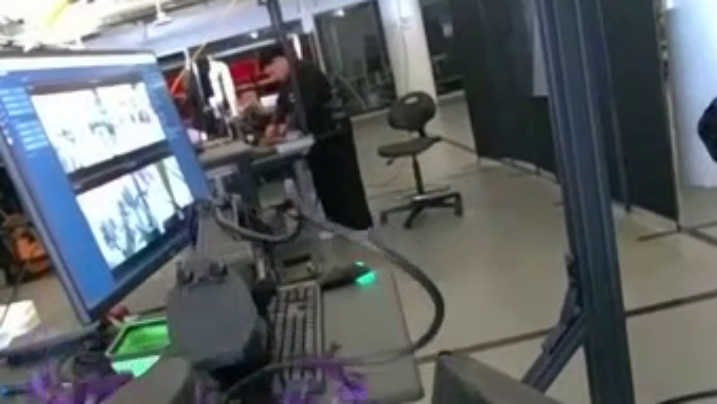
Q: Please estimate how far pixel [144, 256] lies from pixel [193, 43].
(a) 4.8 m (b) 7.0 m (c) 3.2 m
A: a
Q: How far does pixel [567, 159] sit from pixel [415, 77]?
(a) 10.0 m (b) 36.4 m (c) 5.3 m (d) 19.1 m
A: c
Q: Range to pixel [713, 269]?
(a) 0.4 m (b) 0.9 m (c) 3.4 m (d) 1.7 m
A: c
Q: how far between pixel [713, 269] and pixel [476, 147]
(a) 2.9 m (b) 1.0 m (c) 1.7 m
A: a
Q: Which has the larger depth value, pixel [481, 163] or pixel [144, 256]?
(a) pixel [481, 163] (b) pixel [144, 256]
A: a
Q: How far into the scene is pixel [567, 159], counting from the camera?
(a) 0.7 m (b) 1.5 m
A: a
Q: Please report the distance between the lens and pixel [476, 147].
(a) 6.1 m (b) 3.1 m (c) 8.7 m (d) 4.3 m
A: a
